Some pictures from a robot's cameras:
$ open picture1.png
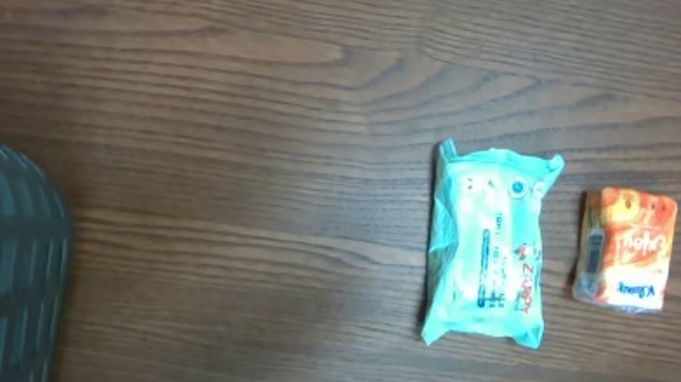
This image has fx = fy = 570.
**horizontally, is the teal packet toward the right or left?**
Right

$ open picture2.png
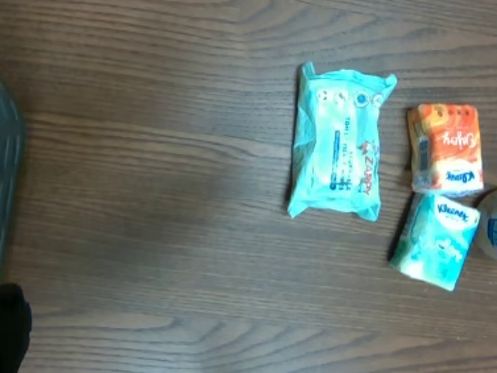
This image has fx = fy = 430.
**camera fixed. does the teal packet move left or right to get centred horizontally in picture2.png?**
Left

